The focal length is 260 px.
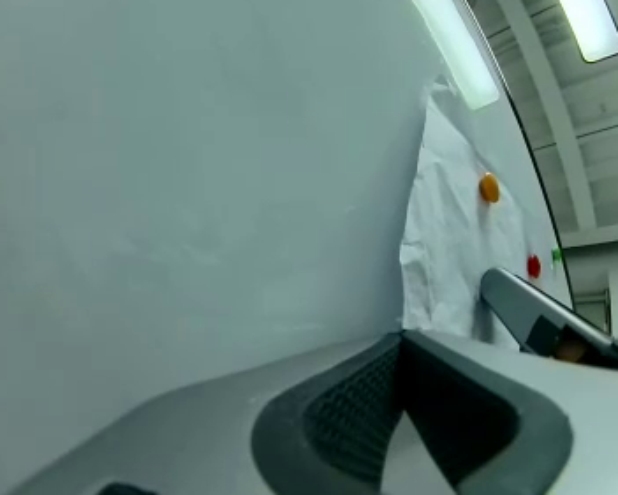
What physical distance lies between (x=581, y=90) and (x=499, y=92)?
1.337 m

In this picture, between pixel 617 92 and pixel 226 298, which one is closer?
pixel 226 298

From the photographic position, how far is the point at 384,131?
0.462ft

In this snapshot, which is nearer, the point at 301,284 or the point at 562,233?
the point at 301,284

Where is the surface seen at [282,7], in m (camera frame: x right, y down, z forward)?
(-0.024, -0.123, 0.112)

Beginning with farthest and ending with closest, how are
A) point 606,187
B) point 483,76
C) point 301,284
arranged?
point 606,187, point 483,76, point 301,284

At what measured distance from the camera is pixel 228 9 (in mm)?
98

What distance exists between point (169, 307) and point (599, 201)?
201.6 cm

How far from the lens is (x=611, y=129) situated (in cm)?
71.2

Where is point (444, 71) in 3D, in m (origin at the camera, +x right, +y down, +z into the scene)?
(0.117, -0.164, 0.188)

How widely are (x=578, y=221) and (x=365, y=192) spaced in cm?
174.8

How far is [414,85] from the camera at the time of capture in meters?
0.161

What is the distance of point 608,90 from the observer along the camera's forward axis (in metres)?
0.620

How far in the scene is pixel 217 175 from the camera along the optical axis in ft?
0.319

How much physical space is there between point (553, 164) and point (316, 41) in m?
1.777

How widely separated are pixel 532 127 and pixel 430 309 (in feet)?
5.515

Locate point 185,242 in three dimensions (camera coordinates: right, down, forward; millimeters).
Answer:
(-41, -1, 91)

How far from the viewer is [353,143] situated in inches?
5.07

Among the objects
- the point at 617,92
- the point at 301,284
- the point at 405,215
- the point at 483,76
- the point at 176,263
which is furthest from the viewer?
the point at 617,92

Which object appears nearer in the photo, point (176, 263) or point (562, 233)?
point (176, 263)

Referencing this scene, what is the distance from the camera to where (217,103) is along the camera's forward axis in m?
0.097

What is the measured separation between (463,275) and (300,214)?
0.388ft

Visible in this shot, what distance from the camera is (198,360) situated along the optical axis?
9.0cm
